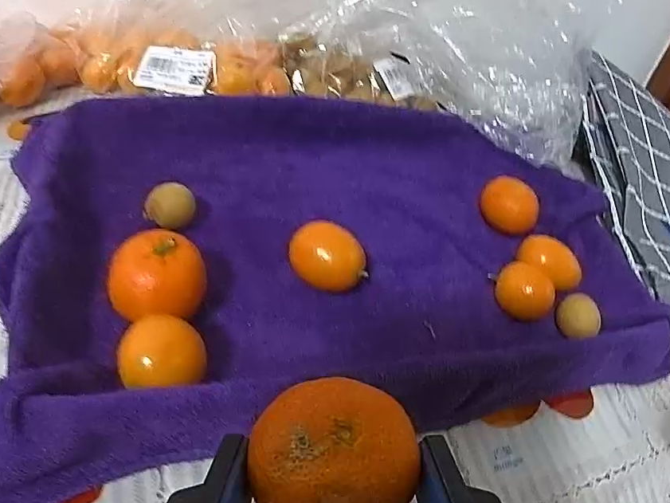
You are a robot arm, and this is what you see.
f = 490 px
- Can you estimate how wide the lone kumquat @ (327, 253) actually is (millimetres)? Leave out the unit.
= 38
- I'd like to know the distance between the purple towel @ (310, 170) and the small brown fruit @ (170, 204). Measure in millimetres. Leave out the unit.
= 105
- Which is closer: the purple towel @ (310, 170), the small brown fruit @ (170, 204)?
= small brown fruit
